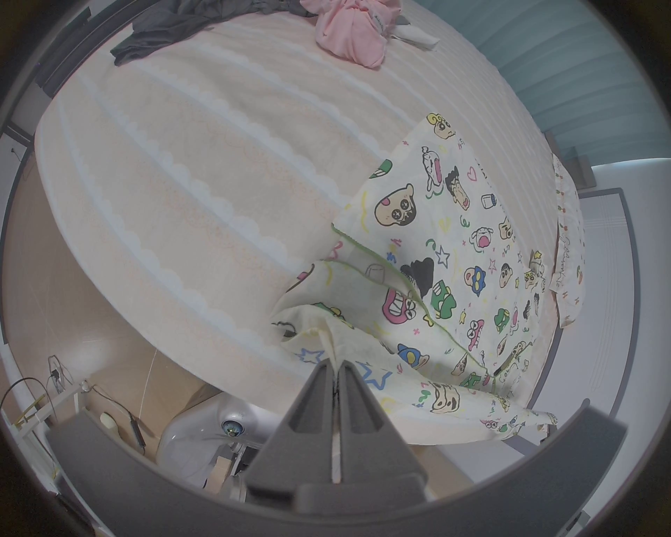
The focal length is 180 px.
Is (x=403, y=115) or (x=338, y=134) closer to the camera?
(x=338, y=134)

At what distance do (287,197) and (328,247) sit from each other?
0.192 feet

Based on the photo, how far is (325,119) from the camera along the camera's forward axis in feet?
0.522

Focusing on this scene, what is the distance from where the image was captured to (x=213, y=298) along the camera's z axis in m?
0.135

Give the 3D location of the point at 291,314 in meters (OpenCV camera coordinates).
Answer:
(-0.032, 0.035, 0.133)

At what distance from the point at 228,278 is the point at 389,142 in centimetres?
22.0

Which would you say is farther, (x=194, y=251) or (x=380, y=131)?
(x=380, y=131)

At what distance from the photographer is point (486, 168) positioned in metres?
0.234

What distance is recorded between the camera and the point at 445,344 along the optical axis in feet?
0.663

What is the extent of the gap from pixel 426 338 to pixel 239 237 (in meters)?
0.222

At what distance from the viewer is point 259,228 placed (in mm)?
145

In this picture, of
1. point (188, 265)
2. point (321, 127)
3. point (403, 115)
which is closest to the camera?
point (188, 265)

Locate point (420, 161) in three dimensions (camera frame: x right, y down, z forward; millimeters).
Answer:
(97, -120, 173)

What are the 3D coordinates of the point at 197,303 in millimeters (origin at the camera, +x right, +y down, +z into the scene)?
(-117, 30, 131)

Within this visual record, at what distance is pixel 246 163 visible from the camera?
0.459 ft

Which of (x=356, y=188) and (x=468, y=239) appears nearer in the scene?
(x=356, y=188)

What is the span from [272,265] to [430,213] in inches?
6.83

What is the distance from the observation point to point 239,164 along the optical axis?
138 mm

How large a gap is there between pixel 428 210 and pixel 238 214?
19.1cm

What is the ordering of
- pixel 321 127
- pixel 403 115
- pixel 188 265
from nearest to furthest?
pixel 188 265, pixel 321 127, pixel 403 115

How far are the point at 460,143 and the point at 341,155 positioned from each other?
7.43 inches

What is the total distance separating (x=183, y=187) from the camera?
4.88 inches

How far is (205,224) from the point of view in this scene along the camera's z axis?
132 millimetres
